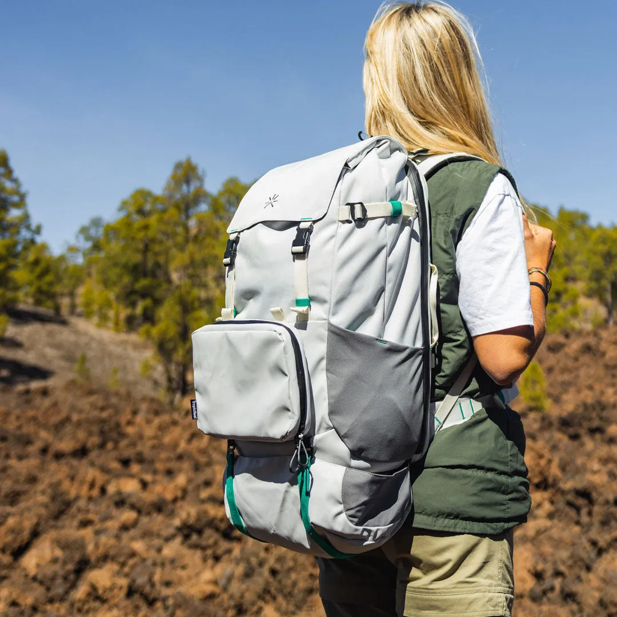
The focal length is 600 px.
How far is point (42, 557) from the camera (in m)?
3.49
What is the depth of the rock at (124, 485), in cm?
470.3
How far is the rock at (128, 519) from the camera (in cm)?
408.6
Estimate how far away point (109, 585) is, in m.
3.26
